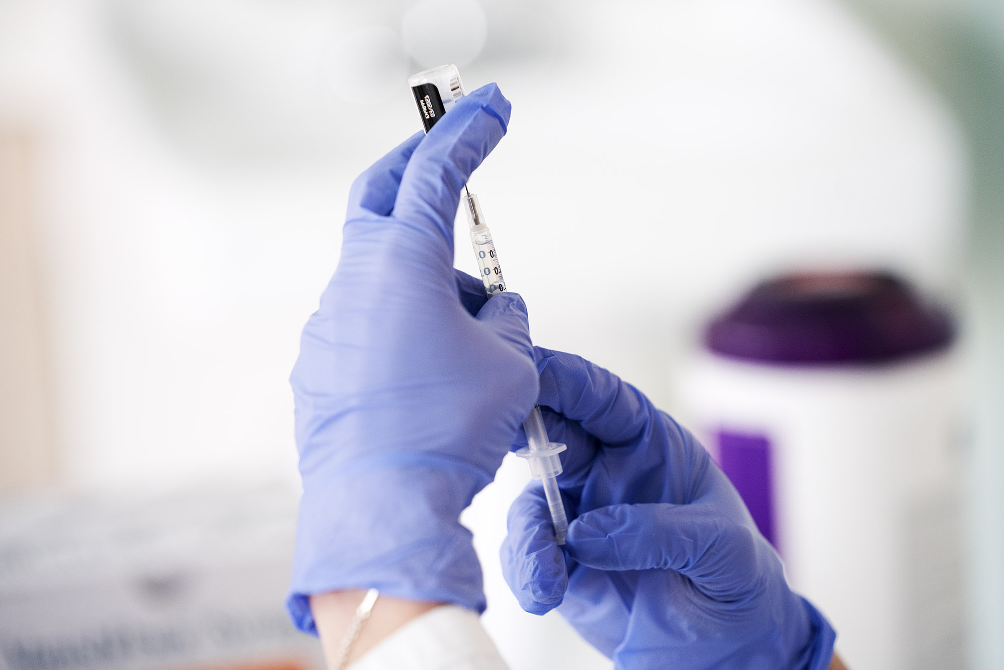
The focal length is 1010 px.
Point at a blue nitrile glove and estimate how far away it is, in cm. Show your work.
Position in the image: (407, 381)
Opposite edges: (379, 586), (460, 100)
Apparent size = sqrt((460 - 379)**2 + (586 - 100)**2) = 493 px
Physical size ~ 14.9 cm
Depth = focal length * physical size / apparent size = 1010 * 14.9 / 493 = 30.5 cm
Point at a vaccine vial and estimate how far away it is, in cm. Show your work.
Position in the image: (435, 92)
Opposite edges: (421, 123), (448, 65)
Apparent size = sqrt((448 - 421)**2 + (123 - 65)**2) = 64 px
Physical size ~ 2.2 cm
Depth = focal length * physical size / apparent size = 1010 * 2.2 / 64 = 34.7 cm
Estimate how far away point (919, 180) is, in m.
0.675
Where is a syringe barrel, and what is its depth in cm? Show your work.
Position in the image: (483, 246)
Opposite edges: (468, 193), (496, 292)
Apparent size = sqrt((496 - 468)**2 + (292 - 193)**2) = 103 px
Physical size ~ 3.6 cm
Depth = focal length * physical size / apparent size = 1010 * 3.6 / 103 = 35.3 cm
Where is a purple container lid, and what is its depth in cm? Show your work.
Position in the image: (830, 320)
Opposite edges: (708, 326), (951, 318)
Apparent size = sqrt((951 - 708)**2 + (326 - 318)**2) = 243 px
Physical size ~ 14.5 cm
Depth = focal length * physical size / apparent size = 1010 * 14.5 / 243 = 60.3 cm
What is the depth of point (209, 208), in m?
0.707
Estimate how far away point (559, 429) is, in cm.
35.7
